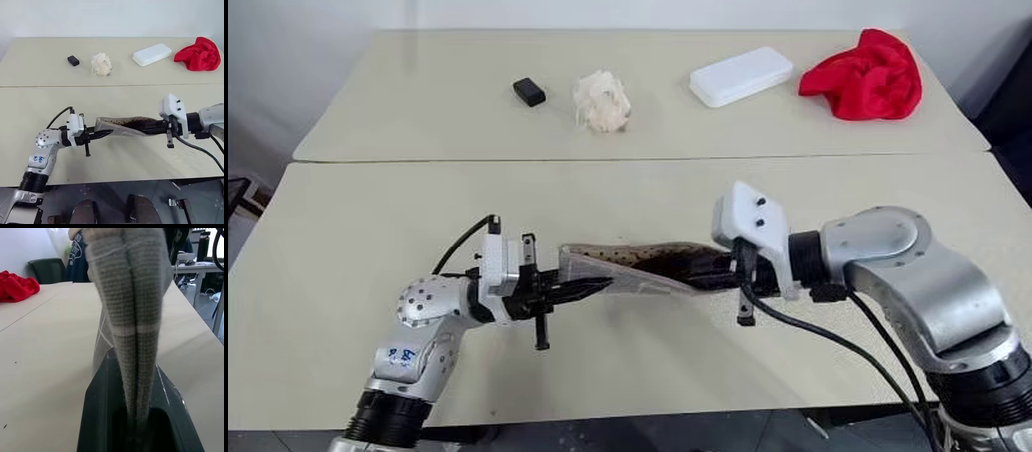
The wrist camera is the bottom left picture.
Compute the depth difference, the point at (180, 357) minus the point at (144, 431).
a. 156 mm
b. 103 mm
a. 156 mm

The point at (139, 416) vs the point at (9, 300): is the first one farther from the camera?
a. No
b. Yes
a. No

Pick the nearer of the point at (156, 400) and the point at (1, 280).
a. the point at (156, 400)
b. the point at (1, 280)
a. the point at (156, 400)

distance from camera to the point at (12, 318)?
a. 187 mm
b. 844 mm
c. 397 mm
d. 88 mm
c. 397 mm

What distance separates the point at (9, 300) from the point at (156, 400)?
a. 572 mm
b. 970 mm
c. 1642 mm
a. 572 mm

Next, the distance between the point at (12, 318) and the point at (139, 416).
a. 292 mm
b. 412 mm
b. 412 mm

